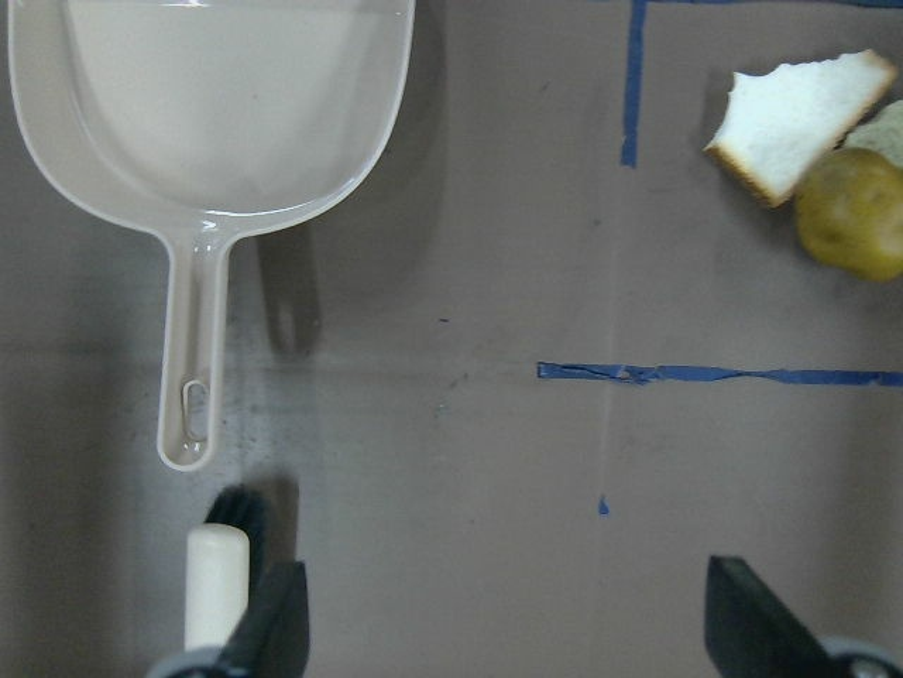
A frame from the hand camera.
If the robot picked up the cream dustpan and carried it over to the handle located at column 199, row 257, would it move up or down in the image? Down.
Would the handle have to shift to the right or to the left to be centred horizontally in the shot? Right.
To get the cream dustpan over to the bread slice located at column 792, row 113, would it have to go right or left in the image? Right.
Toward the bread slice, does the handle need to move up or down in the image? Up.
